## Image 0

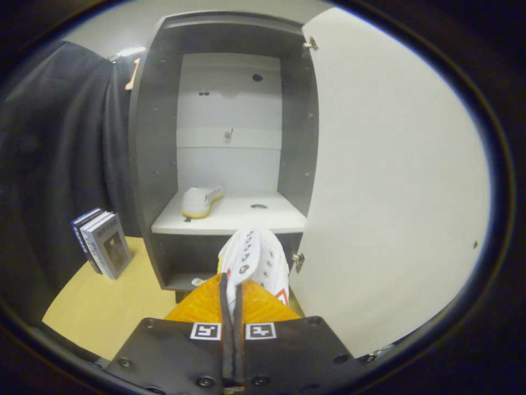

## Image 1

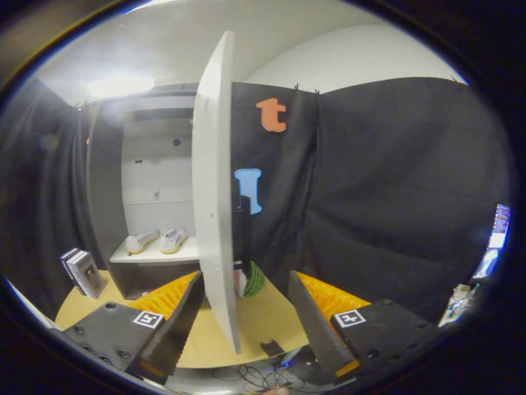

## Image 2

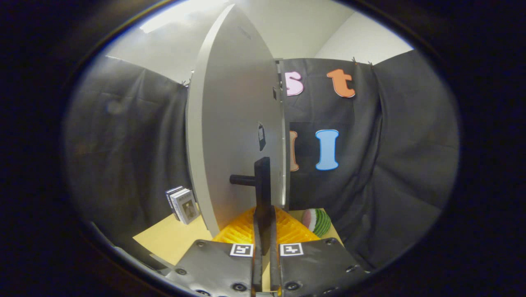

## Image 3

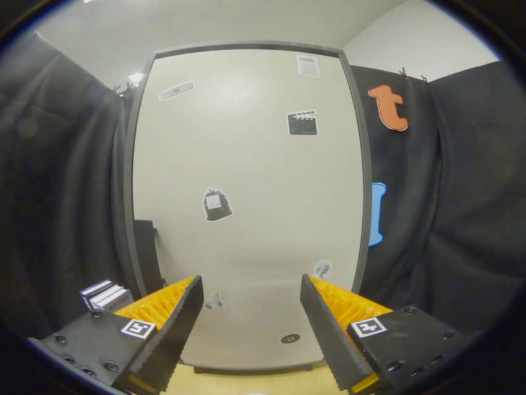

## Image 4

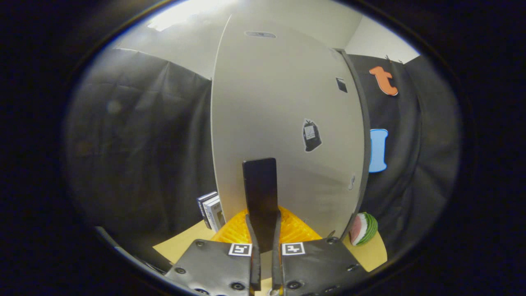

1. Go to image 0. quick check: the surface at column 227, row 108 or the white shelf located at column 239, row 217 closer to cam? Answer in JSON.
{"estimate": "white shelf located at column 239, row 217"}
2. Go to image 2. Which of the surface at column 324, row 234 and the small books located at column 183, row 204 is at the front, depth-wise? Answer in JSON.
{"estimate": "surface at column 324, row 234"}
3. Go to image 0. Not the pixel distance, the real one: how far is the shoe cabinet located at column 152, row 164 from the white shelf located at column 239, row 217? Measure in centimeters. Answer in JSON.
{"estimate_cm": 23.0}
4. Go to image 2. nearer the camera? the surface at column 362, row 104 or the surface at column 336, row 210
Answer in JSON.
{"estimate": "surface at column 362, row 104"}
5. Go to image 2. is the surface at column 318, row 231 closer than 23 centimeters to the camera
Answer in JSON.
{"estimate": false}
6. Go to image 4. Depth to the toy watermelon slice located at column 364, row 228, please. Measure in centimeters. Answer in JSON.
{"estimate_cm": 39.1}
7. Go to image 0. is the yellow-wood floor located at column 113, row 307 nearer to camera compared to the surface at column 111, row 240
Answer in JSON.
{"estimate": true}
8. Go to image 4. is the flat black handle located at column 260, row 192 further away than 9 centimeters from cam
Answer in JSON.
{"estimate": true}
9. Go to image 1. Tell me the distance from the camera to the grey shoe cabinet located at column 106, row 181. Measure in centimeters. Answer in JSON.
{"estimate_cm": 45.7}
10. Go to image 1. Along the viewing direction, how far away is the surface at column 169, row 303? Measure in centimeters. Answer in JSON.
{"estimate_cm": 8.1}
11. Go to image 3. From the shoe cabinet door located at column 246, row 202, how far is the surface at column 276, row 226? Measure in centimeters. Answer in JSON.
{"estimate_cm": 5.1}
